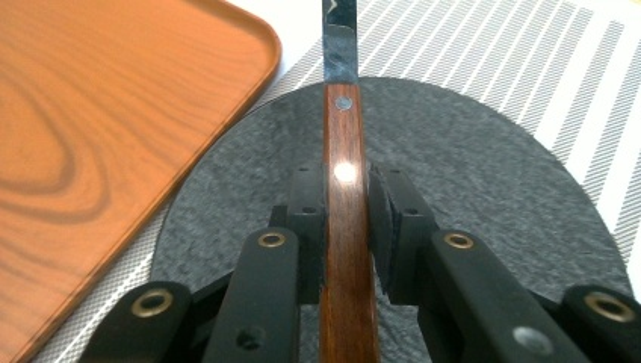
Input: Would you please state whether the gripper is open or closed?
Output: The gripper is closed around an object.
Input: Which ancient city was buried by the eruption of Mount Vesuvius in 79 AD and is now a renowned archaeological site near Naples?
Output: The city was Pompeii.
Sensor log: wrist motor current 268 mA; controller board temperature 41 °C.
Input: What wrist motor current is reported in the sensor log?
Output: The reported wrist motor current is 268 mA.
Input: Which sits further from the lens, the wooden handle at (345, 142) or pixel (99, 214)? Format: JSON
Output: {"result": "pixel (99, 214)"}
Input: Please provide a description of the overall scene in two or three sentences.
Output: A black gripper holds the brown wooden handle of an implement with a metal upper part. Beneath it lies a round, dark grey, speckled surface, resting on a white and grey striped covering. An orange-brown tray-like object with a wood-grain pattern is visible on the left.
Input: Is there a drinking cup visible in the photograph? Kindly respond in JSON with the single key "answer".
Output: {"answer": "no"}
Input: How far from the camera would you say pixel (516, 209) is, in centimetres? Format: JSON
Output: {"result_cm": 16.4}
